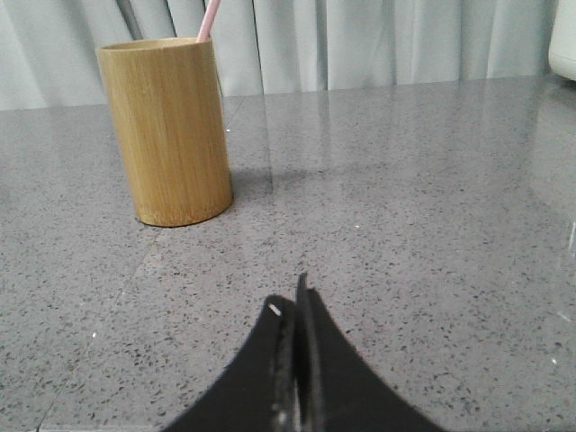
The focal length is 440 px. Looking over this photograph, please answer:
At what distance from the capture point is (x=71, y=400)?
20.1 cm

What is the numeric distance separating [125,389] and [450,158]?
34.6cm

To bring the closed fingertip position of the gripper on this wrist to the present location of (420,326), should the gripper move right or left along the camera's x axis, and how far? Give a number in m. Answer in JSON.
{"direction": "right", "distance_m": 0.066}

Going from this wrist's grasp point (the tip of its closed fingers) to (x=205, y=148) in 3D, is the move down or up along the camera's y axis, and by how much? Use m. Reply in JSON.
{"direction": "up", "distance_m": 0.073}

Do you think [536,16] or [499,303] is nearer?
[499,303]

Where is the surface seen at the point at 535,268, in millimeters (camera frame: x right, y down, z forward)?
(146, 37, 261)

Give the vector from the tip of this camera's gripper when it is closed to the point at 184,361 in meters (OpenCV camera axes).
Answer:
(-0.052, 0.044, 0.100)

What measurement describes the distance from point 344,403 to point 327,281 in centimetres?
20.0

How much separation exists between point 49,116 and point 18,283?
0.52m

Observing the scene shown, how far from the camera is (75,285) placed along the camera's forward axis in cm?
28.3

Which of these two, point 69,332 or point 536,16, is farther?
point 536,16

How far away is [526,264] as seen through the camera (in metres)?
0.27

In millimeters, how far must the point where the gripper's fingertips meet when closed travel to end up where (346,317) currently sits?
125

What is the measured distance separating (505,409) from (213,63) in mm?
268

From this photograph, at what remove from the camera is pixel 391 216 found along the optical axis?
0.33m

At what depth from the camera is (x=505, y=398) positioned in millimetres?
184

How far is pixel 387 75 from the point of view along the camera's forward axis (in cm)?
72.3

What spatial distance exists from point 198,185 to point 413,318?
0.18m

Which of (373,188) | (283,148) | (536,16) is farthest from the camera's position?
(536,16)

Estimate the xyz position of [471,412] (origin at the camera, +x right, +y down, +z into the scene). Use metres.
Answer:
(0.074, 0.083, 0.179)

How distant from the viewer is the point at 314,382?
0.243ft

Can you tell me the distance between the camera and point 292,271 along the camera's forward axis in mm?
277

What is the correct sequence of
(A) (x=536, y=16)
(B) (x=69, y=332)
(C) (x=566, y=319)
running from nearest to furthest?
(C) (x=566, y=319) → (B) (x=69, y=332) → (A) (x=536, y=16)

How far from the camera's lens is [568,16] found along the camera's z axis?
57.5 centimetres

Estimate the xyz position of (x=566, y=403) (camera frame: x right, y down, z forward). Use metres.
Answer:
(0.113, 0.080, 0.179)

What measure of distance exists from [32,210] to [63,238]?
7.8 centimetres
